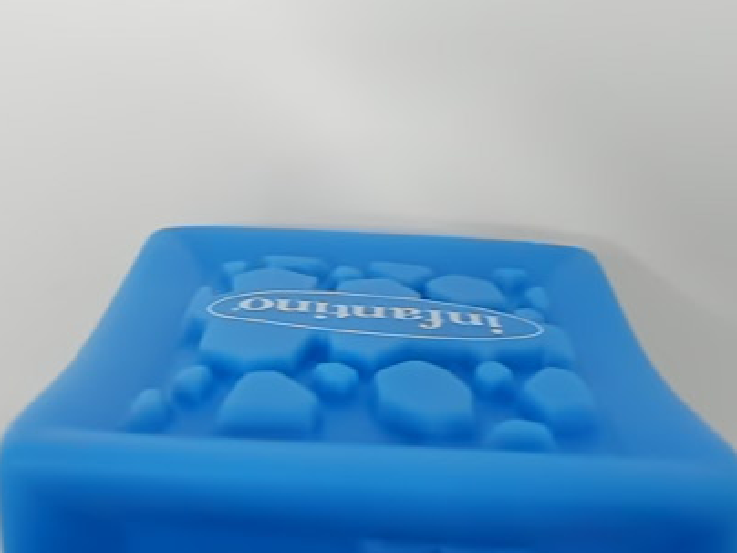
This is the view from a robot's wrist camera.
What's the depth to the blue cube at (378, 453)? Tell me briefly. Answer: Roughly 72 millimetres from the viewpoint.
